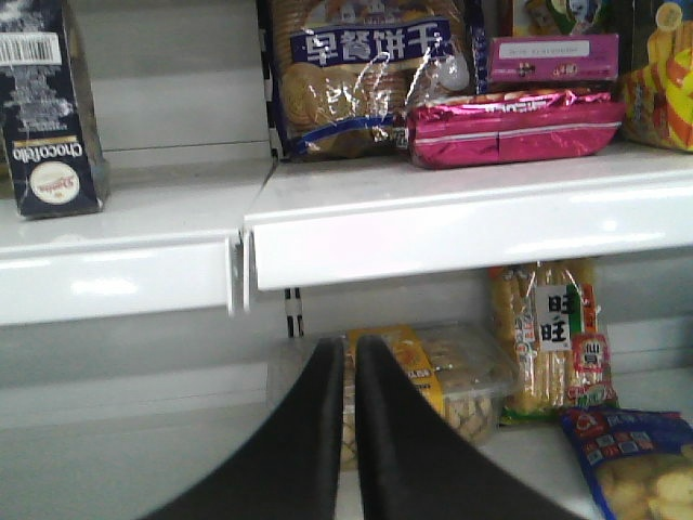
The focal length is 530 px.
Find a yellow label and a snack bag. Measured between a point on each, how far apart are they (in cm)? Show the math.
Yellow label: at (403, 341), depth ~ 57.6 cm
Snack bag: at (545, 300), depth ~ 57.5 cm
Difference across the image ~ 15.8 cm
Depth difference = 57.6 - 57.5 = 0.1 cm
Straight-line distance = sqrt(difference across the image**2 + depth difference**2) = sqrt(15.8**2 + 0.1**2) = 15.8 cm
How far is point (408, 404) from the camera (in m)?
0.087
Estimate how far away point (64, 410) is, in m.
0.628
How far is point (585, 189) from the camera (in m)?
0.242
